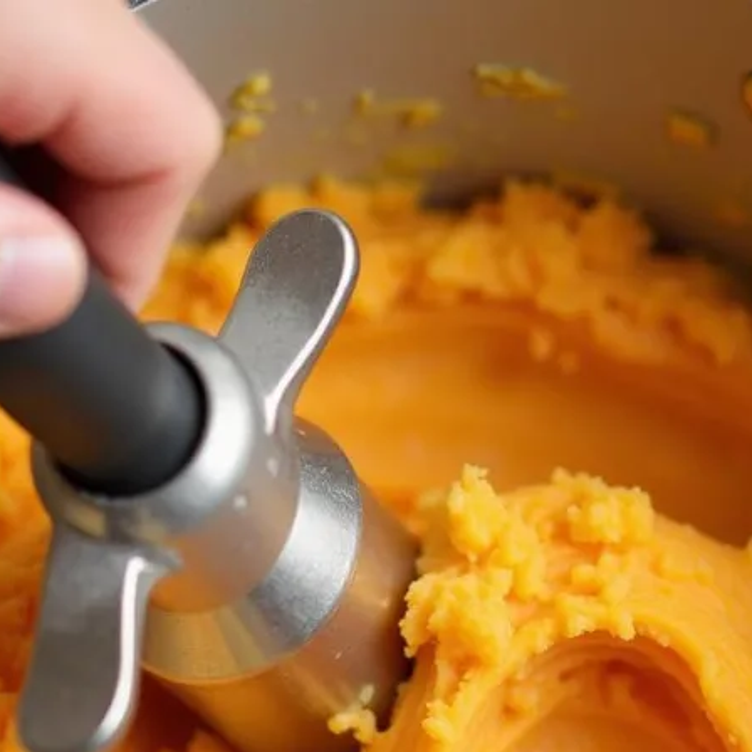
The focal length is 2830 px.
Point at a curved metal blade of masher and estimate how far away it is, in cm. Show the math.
Location: (188, 502)
Opposite edges: (27, 749), (339, 220)
Apparent span = sqrt((339 - 27)^2 + (749 - 220)^2) = 614 px
Physical span: about 9.8 cm
Distance = focal length * physical span / apparent span = 2830 * 9.8 / 614 = 45.2 cm
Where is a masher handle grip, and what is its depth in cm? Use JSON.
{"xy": [74, 361], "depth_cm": 40.9}
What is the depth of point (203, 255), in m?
0.575
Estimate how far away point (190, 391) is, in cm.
44.4
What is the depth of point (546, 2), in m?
0.531
